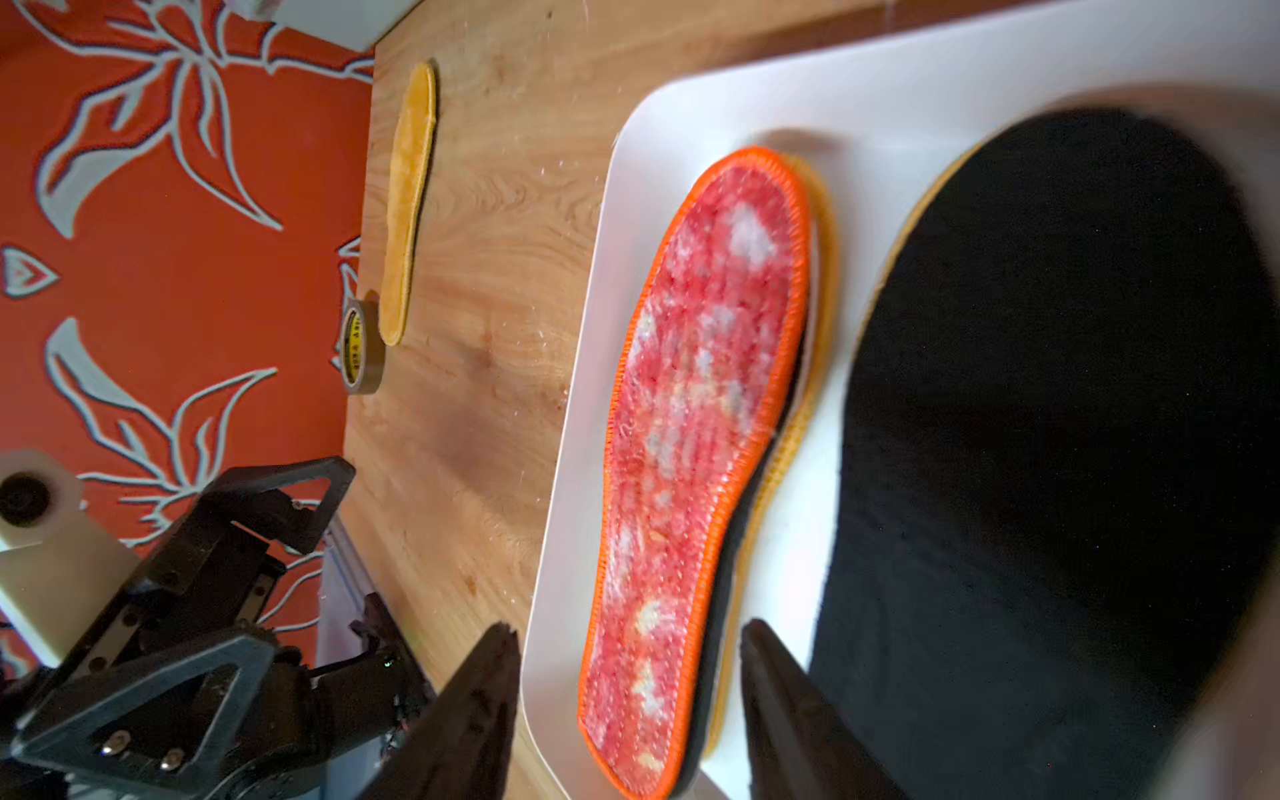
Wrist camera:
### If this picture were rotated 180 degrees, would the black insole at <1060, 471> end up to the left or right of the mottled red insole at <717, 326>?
left

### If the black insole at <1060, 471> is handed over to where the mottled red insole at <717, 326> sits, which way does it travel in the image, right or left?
left

